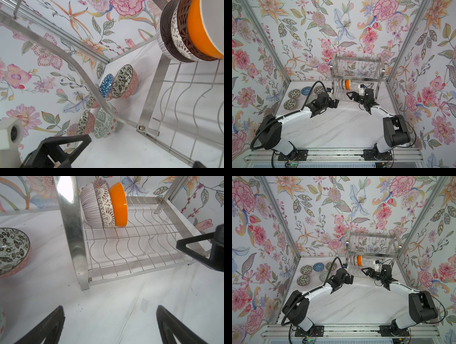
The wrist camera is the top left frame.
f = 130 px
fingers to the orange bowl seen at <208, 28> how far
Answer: roughly 17.3 cm
